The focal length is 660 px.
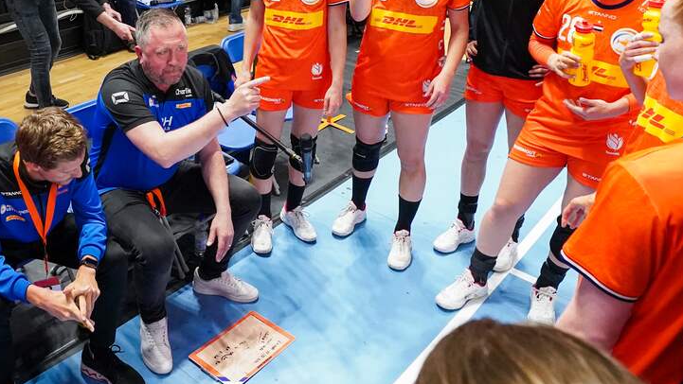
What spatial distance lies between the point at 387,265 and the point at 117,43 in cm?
487

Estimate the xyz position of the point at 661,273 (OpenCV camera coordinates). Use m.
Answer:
(0.65, 0.17, 1.36)

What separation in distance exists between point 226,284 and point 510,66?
6.02ft

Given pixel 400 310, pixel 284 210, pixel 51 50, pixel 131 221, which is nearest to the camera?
pixel 131 221

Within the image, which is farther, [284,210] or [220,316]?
[284,210]

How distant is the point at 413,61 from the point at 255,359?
1.70 meters

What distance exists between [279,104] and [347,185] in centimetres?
109

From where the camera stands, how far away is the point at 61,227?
2832 mm

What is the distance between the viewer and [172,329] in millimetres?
3267

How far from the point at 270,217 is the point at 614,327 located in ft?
9.41

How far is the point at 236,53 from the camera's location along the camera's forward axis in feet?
14.6

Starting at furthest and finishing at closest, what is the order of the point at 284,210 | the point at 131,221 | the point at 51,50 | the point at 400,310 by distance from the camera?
1. the point at 51,50
2. the point at 284,210
3. the point at 400,310
4. the point at 131,221

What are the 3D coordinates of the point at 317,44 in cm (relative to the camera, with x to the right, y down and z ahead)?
(-13, -82, 365)

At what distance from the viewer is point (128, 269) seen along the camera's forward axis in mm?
2826

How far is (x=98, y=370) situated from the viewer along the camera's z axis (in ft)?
9.41

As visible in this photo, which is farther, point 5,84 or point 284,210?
point 5,84

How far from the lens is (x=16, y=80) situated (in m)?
6.35

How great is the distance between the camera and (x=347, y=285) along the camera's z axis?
365 cm

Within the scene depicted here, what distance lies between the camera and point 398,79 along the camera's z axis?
3489 mm

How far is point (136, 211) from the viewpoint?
2992mm

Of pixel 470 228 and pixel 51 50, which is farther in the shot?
pixel 51 50

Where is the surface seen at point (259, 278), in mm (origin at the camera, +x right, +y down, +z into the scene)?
(-461, 483, 3667)

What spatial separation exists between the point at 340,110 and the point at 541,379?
5.20 m
